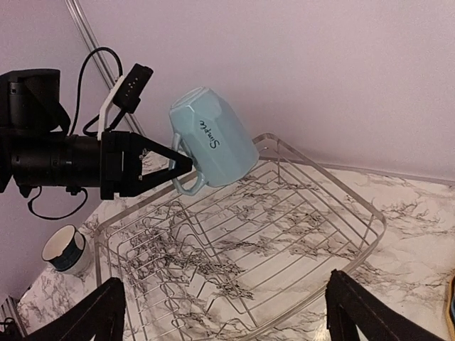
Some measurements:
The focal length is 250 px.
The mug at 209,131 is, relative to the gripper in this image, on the left.
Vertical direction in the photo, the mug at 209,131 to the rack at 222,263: down.
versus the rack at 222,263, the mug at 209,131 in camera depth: closer
